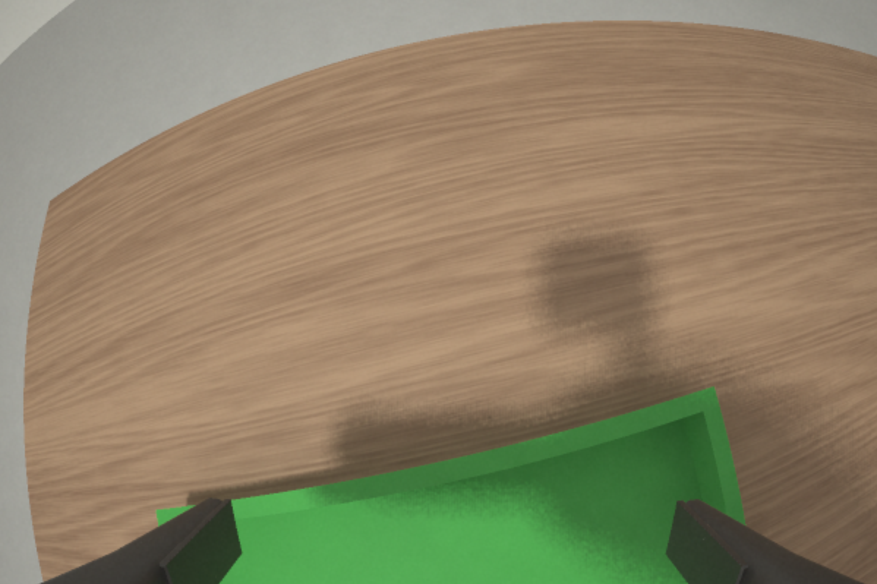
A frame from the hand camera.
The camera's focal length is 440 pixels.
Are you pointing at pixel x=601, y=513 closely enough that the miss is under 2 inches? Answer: Nope.
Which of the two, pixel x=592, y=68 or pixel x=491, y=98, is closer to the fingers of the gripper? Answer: Pixel x=491, y=98.
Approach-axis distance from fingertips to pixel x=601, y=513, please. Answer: 2.5 inches.
